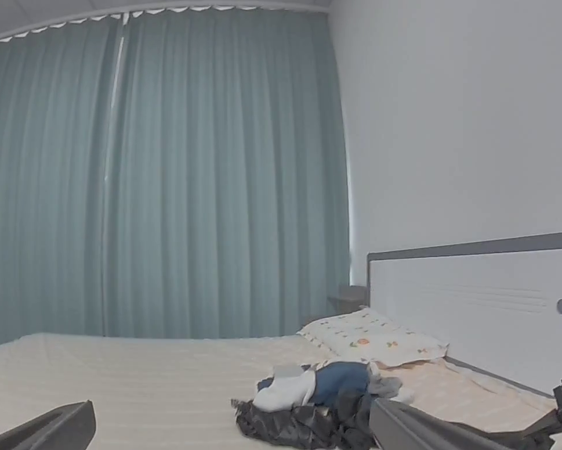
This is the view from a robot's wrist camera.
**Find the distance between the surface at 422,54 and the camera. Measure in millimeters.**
1246 mm

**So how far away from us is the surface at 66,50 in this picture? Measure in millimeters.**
1903 mm

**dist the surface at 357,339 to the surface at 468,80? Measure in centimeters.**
106.6 cm

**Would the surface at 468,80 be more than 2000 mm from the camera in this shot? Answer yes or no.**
no

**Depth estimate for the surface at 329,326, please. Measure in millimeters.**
1455 mm

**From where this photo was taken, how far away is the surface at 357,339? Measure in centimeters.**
114.0 cm

